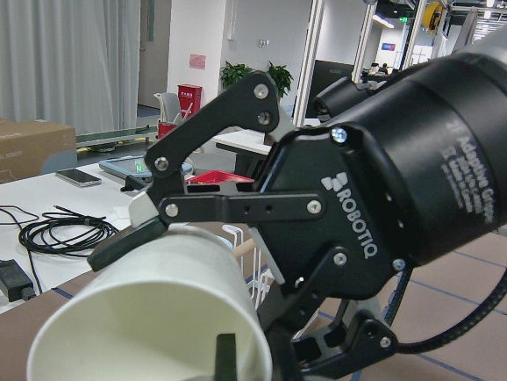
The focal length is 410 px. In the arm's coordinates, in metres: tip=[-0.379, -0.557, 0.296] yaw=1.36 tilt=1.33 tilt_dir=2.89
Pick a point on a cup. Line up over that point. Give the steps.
Cup: pixel (137, 333)
Going straight down, the gripper lands at: (260, 358)
Offset right in the image ≈ -0.053 m
Offset up in the image ≈ 0.025 m
Image right, in the arm's axes = (cos(yaw), sin(yaw)) = (cos(1.36), sin(1.36)) = (0.209, 0.978)
Image up, in the arm's axes = (-sin(yaw), cos(yaw)) = (-0.978, 0.209)
Move = offset right * image right + offset up * image up = -0.053 * (0.209, 0.978) + 0.025 * (-0.978, 0.209) = (-0.036, -0.047) m
New position = tip + move = (-0.379, -0.557) + (-0.036, -0.047) = (-0.415, -0.604) m
Length of the move = sqrt((-0.036)^2 + (-0.047)^2) = 0.059 m
Lined up before moving (within 0.02 m)? 0.059 >= 0.02, so no
